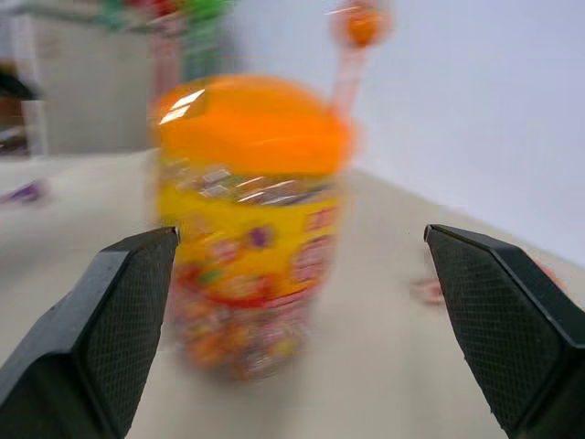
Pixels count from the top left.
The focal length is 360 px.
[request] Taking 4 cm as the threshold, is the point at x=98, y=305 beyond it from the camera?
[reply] Yes.
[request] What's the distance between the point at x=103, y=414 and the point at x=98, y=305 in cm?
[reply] 1.9
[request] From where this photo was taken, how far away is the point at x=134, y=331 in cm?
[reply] 7.1
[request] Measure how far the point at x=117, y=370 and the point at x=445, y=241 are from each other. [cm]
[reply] 8.0
